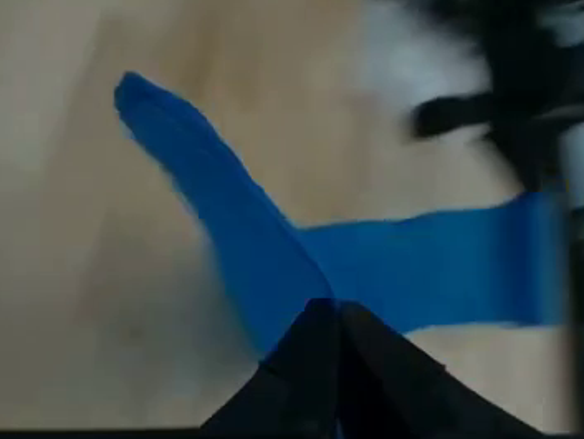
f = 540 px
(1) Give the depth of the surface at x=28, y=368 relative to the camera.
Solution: 27.9 centimetres
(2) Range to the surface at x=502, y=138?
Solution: 44.1 centimetres
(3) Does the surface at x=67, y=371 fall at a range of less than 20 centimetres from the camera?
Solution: nope
